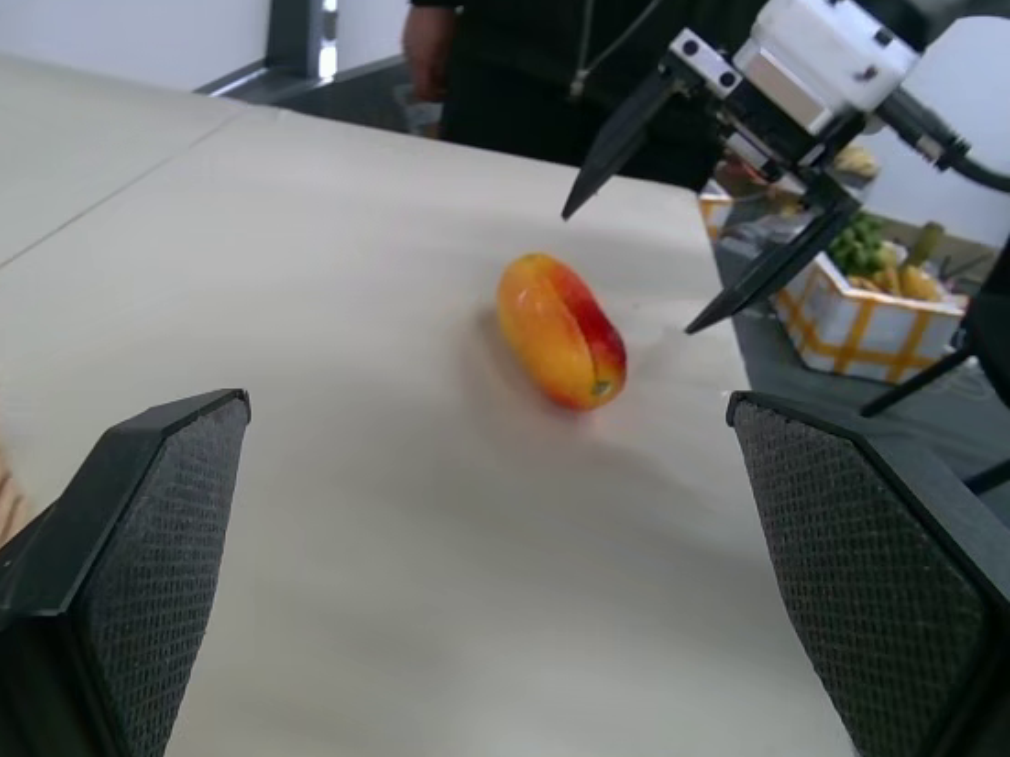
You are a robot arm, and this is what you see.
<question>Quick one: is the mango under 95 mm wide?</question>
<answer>yes</answer>
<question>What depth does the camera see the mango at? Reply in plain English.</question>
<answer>The camera sees the mango at a depth of 307 mm.</answer>
